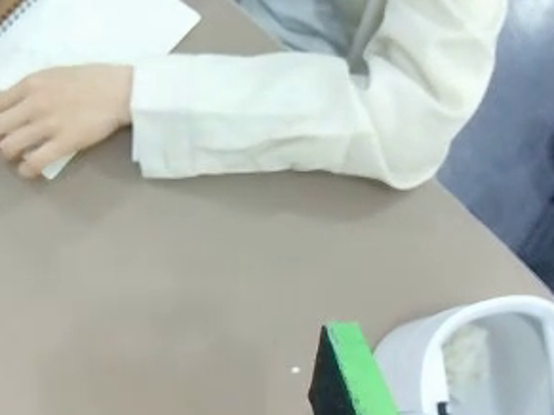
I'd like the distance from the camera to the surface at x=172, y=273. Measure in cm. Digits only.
56.9
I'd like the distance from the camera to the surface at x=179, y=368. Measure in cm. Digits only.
55.2
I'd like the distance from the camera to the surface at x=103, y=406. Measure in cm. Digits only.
53.4
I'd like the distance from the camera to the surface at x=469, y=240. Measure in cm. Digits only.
62.0
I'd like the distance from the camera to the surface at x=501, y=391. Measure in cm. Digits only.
55.1
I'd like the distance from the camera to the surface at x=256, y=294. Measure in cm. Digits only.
57.6
